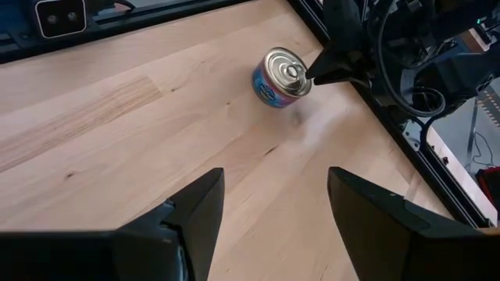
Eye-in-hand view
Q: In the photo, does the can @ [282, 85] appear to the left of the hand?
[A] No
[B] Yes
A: A
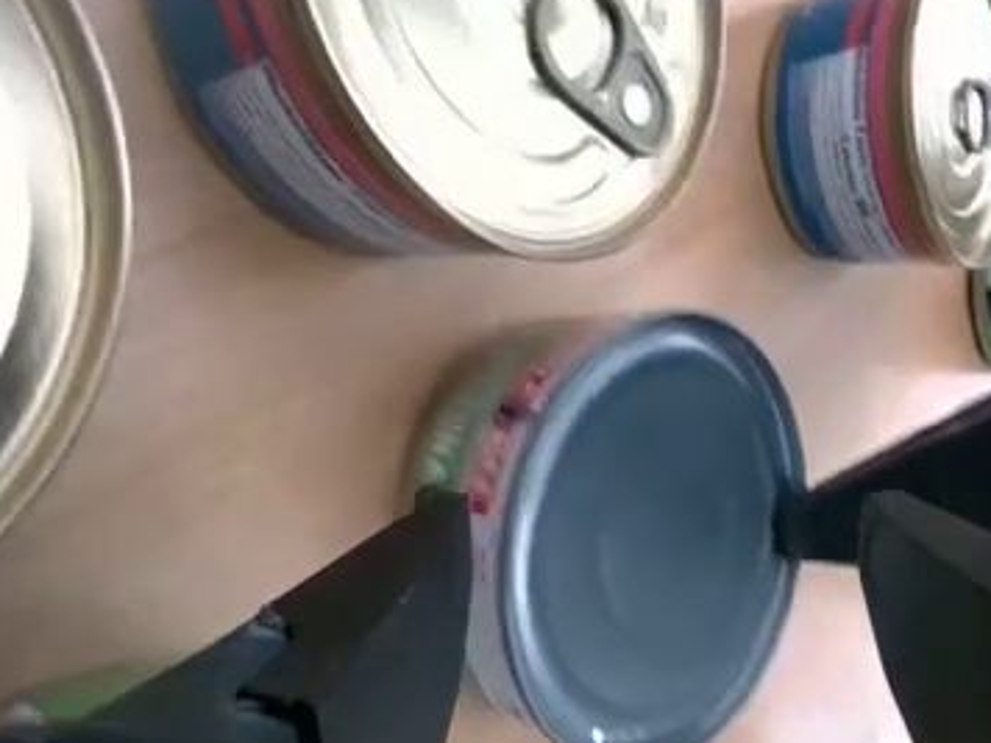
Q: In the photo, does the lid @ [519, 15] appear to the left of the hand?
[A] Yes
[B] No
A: A
